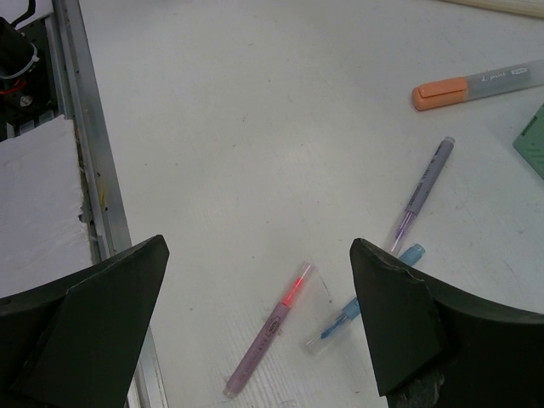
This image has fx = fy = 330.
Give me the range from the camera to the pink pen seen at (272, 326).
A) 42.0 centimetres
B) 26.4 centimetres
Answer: B
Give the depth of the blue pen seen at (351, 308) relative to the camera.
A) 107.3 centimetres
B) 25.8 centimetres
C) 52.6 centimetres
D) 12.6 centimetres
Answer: B
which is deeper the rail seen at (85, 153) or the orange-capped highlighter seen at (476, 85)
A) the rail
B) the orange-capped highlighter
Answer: A
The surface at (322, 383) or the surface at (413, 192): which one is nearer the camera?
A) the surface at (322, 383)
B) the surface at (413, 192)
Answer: A
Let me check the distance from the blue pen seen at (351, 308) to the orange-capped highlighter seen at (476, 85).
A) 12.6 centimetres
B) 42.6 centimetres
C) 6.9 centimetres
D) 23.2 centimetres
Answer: D
